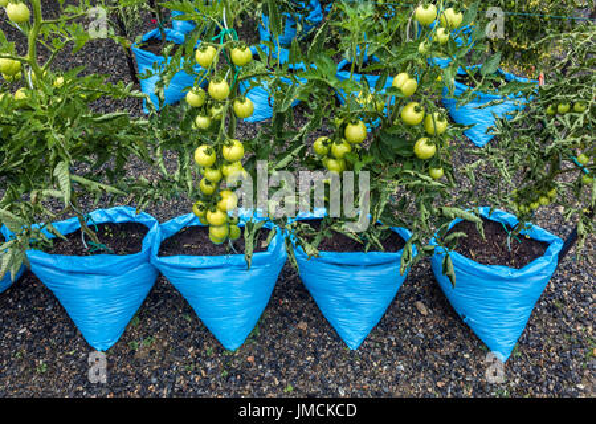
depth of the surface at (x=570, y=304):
1.93 meters
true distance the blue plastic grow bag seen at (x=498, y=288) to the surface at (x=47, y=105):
1.29 meters
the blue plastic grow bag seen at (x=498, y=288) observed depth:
1.71 meters
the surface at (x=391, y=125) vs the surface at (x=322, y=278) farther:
The surface at (x=322, y=278)
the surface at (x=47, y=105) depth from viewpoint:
1.32 meters
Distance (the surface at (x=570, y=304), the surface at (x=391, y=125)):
0.96 meters
